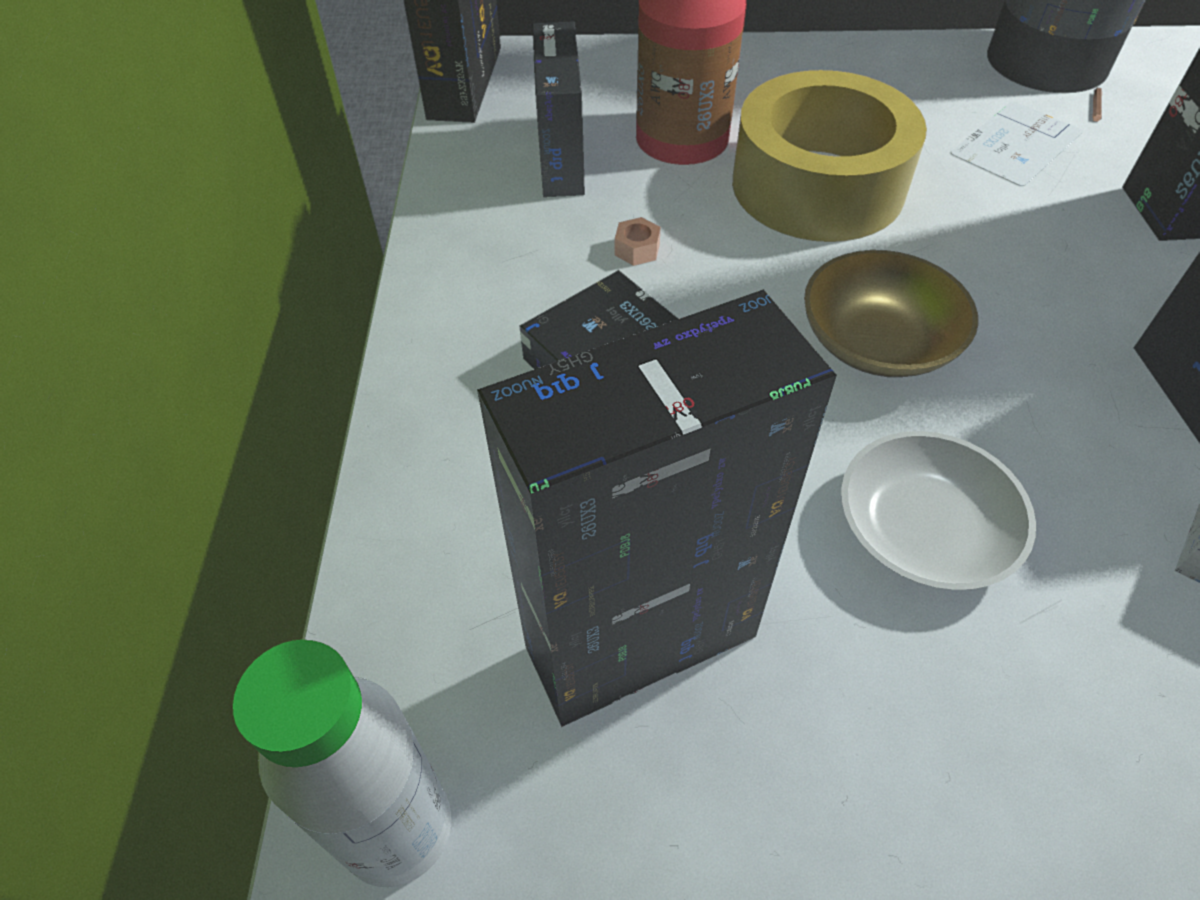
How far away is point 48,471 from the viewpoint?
0.34 meters

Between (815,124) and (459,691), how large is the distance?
42.9 cm

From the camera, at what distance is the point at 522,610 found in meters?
0.33

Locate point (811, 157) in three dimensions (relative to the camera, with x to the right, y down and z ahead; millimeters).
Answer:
(123, -170, 506)

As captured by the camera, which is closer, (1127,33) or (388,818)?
(388,818)

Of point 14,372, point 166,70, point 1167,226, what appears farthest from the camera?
point 1167,226

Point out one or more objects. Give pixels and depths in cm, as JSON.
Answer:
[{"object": "bottle", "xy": [343, 762], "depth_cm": 23.6}]

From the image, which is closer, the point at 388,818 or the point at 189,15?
the point at 388,818

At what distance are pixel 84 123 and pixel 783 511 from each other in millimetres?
332

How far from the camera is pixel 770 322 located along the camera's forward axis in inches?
9.96

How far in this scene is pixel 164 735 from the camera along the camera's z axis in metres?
0.43

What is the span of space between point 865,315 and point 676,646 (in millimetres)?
243

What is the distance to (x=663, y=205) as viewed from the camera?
0.56m

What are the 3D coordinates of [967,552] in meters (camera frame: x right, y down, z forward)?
(0.168, 0.047, 0.397)

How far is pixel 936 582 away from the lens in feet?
1.23

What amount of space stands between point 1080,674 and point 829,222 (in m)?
0.29

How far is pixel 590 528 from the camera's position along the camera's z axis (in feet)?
0.80

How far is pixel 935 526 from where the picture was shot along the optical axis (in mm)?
406
